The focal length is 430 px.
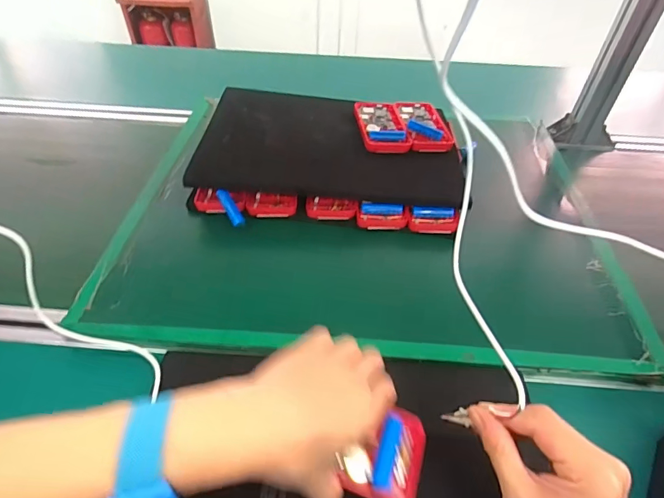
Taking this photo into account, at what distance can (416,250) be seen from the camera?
0.517 m

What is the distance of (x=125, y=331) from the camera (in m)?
0.430

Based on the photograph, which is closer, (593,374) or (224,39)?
(593,374)

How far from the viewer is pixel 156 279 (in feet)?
1.579

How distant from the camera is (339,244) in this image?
525 mm

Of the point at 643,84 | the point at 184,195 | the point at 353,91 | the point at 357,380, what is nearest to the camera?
the point at 357,380

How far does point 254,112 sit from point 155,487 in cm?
54.3

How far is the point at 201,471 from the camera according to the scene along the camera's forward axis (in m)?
0.210

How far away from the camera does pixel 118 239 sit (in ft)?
1.672

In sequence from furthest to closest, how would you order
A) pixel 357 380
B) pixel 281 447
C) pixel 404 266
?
pixel 404 266 → pixel 357 380 → pixel 281 447

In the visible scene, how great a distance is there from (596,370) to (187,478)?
0.384 metres

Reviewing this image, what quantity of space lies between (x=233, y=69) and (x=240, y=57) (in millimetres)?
54

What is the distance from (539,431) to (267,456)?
0.164 m

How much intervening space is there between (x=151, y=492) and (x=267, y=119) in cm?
53.0

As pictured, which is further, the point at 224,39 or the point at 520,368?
the point at 224,39

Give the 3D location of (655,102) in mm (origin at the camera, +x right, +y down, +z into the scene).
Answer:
(912, -414, 1217)

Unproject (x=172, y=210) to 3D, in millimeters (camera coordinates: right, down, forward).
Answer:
(-203, -49, 547)

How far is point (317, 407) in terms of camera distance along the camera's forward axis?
0.812ft

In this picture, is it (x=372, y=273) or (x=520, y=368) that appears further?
(x=372, y=273)

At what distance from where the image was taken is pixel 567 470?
242mm

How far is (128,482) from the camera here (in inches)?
7.73

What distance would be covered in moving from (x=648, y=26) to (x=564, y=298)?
0.410 meters

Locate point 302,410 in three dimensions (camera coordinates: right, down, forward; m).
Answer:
(-0.017, 0.092, 0.243)
